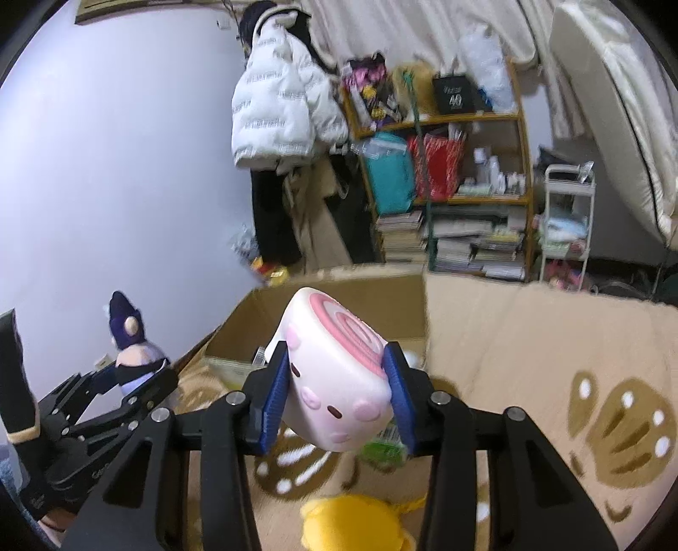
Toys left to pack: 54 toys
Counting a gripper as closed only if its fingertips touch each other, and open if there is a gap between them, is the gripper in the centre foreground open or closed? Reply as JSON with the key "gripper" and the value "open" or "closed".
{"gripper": "open"}

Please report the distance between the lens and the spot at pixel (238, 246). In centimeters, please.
116.5cm

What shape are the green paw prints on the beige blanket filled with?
The paw prints are brown, not green.

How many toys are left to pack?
54 toys

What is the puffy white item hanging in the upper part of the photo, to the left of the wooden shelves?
It is a white puffer jacket.

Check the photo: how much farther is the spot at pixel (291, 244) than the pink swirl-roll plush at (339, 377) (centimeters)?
107.0cm

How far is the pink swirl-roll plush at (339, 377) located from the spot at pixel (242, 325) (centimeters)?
28.6cm

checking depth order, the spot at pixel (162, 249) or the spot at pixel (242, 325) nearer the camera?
The spot at pixel (242, 325)

